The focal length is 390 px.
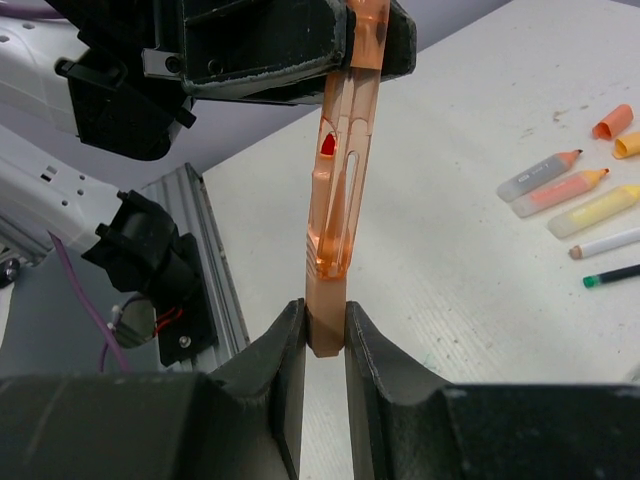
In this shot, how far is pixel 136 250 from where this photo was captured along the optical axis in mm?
398

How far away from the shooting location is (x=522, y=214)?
16.41 inches

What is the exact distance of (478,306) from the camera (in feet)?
1.231

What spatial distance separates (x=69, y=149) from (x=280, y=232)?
0.394m

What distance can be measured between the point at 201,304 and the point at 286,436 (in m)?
0.428

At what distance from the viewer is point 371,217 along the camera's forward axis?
1.614 ft

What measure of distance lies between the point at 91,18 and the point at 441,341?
0.354 meters

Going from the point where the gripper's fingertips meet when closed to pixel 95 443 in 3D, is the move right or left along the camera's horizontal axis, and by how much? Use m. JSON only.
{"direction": "left", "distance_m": 0.017}

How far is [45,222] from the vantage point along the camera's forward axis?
369 mm

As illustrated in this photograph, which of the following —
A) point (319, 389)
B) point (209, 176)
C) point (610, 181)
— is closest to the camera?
point (319, 389)

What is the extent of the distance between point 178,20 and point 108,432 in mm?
147

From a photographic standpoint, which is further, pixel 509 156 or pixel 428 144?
pixel 428 144

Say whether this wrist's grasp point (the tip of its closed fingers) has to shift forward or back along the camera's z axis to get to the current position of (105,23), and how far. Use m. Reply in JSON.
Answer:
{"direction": "forward", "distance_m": 0.065}

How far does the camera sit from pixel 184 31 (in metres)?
0.135

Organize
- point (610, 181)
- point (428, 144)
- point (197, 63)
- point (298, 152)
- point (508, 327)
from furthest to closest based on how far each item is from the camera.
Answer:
point (298, 152), point (428, 144), point (610, 181), point (508, 327), point (197, 63)

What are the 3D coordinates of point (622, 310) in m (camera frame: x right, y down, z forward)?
(0.251, 0.055, 0.331)

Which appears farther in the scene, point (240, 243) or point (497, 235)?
point (240, 243)

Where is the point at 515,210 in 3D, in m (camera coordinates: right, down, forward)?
(0.203, -0.039, 0.423)

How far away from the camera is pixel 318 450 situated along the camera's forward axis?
0.344 m

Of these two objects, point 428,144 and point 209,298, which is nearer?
point 209,298

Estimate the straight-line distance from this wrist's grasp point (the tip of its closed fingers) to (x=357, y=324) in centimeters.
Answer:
3.9

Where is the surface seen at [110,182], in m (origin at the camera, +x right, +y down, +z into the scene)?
(-0.383, -0.112, 0.686)

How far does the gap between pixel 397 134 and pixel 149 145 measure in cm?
39.0

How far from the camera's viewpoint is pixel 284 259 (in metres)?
0.497

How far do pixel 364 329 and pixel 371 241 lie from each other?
0.364 m

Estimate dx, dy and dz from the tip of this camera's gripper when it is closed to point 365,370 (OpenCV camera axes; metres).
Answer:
(0.009, 0.008, -0.068)

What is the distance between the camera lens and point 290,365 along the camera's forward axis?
8.8cm
